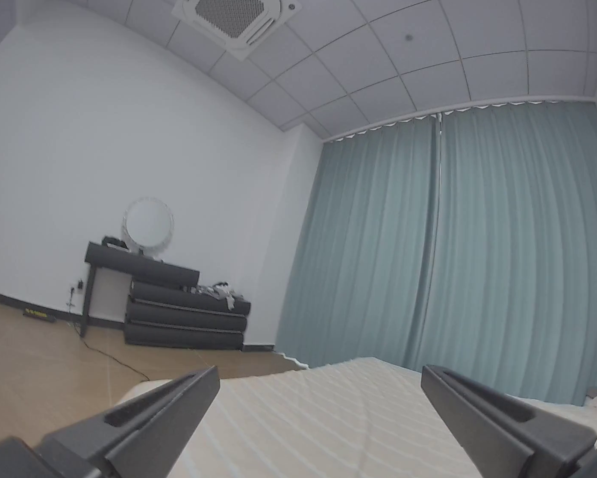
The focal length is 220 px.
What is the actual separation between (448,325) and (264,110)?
3.20 metres

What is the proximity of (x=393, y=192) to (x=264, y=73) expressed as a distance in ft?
6.31

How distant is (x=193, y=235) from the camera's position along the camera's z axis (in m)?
2.29

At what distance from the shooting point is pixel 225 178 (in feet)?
8.37

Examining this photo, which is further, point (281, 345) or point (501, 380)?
point (281, 345)

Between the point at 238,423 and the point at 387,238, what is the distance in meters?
1.87

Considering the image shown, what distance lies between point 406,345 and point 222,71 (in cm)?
337.8

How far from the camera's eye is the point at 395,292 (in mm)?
1729

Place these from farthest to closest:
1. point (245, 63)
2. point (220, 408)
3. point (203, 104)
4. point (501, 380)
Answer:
point (203, 104) > point (245, 63) > point (501, 380) > point (220, 408)

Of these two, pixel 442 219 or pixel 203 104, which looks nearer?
pixel 442 219

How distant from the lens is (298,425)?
1.625 ft

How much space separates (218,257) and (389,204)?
1.93 meters

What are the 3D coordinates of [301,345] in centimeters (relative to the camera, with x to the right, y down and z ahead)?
(1.4, 113.9, 222.4)

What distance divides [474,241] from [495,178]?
1.979ft

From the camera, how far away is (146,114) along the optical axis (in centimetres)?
193.1

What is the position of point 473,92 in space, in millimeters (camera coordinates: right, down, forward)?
(1677, -1514, 1597)

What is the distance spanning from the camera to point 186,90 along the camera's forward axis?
2.19 m

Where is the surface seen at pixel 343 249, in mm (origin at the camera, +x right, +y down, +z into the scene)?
(466, 101, 2283)

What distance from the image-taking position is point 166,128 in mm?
2082

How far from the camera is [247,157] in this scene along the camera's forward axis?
9.010 ft

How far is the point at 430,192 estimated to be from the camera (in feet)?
5.96

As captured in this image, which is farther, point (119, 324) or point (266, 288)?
point (266, 288)

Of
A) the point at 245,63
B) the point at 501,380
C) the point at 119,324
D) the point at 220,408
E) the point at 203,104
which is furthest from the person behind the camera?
the point at 203,104
